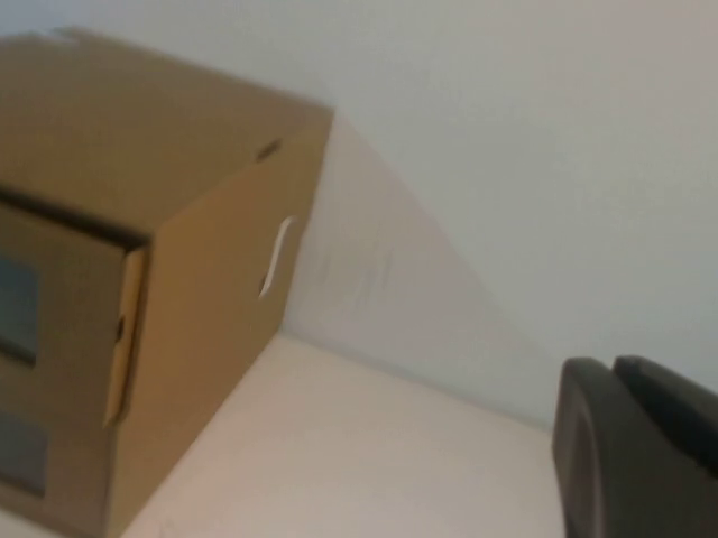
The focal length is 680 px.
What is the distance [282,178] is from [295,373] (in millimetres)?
259

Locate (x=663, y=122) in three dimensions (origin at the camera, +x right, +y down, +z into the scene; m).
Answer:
(0.267, -0.131, 0.582)

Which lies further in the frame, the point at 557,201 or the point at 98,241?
the point at 557,201

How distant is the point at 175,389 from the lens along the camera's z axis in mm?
474

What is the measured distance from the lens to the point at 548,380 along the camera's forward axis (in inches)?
28.50

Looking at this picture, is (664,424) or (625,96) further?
(625,96)

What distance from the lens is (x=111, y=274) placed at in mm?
347

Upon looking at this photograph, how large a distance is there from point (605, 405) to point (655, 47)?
1.810 feet

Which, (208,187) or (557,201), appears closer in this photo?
(208,187)

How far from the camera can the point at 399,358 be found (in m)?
0.764

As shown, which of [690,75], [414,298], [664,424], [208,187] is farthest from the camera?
[414,298]

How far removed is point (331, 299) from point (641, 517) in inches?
27.07

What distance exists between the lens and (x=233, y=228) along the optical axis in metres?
0.466

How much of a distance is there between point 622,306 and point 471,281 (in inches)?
5.71

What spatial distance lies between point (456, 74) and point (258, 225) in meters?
0.233

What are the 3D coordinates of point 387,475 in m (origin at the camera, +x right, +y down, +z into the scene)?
(0.035, 0.186, 0.633)

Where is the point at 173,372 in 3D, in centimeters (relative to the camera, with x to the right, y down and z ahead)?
(-11.7, 6.4, 45.2)

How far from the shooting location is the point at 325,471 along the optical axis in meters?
0.619

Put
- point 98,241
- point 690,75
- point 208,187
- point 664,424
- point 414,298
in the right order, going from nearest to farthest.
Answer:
point 664,424
point 98,241
point 208,187
point 690,75
point 414,298

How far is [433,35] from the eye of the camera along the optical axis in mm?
599

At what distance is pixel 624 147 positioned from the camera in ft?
1.963

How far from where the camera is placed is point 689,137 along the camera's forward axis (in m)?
0.581

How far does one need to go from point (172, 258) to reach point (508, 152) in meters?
0.362
